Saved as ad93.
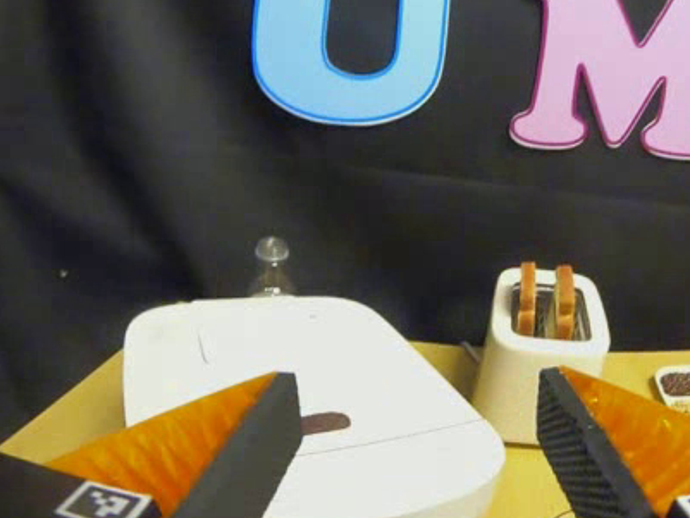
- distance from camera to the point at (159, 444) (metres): 0.115
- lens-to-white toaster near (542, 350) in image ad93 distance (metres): 0.512
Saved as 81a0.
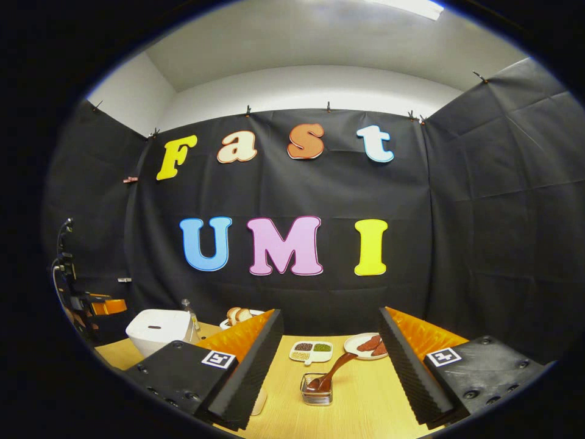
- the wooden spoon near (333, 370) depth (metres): 0.325
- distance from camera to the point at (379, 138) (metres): 0.940
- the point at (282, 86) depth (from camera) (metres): 1.206
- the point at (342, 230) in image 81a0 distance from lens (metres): 0.877
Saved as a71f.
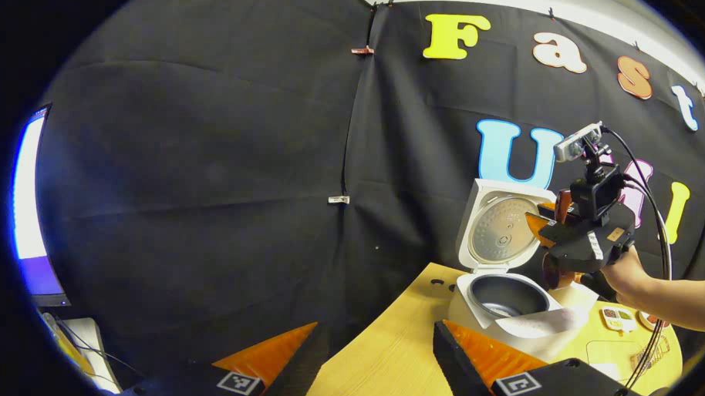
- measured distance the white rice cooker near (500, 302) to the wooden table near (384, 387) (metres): 0.392
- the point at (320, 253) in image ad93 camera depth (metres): 0.837
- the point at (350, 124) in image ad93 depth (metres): 0.755
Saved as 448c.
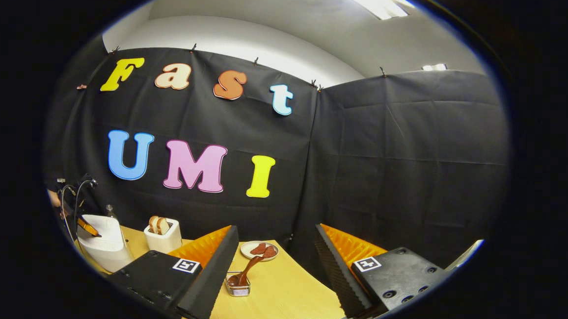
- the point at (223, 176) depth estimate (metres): 0.855
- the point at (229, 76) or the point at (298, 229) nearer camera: point at (229, 76)
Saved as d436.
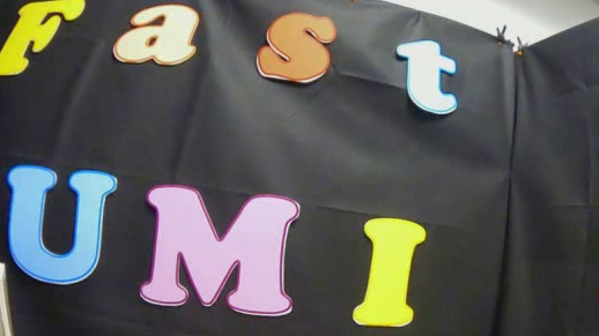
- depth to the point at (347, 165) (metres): 0.901
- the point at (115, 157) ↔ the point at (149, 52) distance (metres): 0.337
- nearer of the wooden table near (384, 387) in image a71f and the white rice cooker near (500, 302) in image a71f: wooden table
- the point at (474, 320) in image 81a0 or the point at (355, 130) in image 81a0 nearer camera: point at (474, 320) in image 81a0
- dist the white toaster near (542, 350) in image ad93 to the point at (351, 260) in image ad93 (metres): 0.383
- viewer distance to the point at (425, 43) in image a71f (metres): 0.838
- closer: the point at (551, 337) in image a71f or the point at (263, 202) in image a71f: point at (551, 337) in image a71f
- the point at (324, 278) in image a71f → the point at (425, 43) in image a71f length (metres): 1.227
